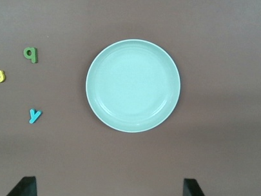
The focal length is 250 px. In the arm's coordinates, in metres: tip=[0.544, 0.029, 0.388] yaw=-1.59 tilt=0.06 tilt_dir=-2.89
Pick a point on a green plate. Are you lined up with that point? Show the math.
Green plate: pixel (133, 85)
Where the gripper would land: (119, 90)
Gap right in the image ≈ 0.031 m
Gap up in the image ≈ 0.011 m
Image right, in the arm's axes = (cos(yaw), sin(yaw)) = (cos(-1.59), sin(-1.59)) = (-0.019, -1.000)
Image up, in the arm's axes = (-sin(yaw), cos(yaw)) = (1.000, -0.019)
Move = gap right * image right + gap up * image up = 0.031 * (-0.019, -1.000) + 0.011 * (1.000, -0.019) = (0.010, -0.031) m
New position = tip + move = (0.544, 0.029) + (0.010, -0.031) = (0.554, -0.002) m
Length of the move = sqrt(0.010^2 + (-0.031)^2) = 0.033 m
Lined up (within 0.02 m)? 0.033 >= 0.02, so no
